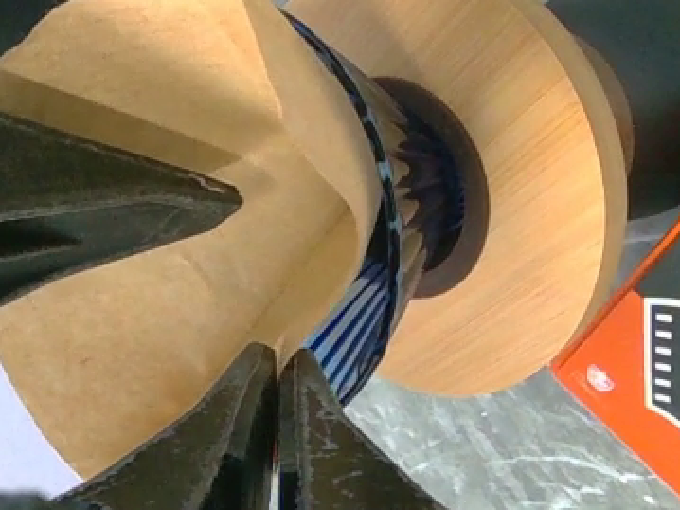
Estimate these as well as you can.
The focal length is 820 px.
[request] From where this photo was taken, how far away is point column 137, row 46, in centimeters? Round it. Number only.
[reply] 14
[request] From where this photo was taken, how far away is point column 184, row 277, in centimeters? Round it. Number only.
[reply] 17
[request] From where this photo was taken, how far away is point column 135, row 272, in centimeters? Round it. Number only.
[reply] 18
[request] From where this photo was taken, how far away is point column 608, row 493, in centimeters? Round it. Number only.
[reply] 38
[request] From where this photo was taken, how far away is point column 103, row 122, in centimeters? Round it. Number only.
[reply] 15
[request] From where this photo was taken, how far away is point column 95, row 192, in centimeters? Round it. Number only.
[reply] 14
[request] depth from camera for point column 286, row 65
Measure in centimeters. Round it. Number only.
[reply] 14
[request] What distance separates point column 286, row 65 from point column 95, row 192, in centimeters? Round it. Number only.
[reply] 4
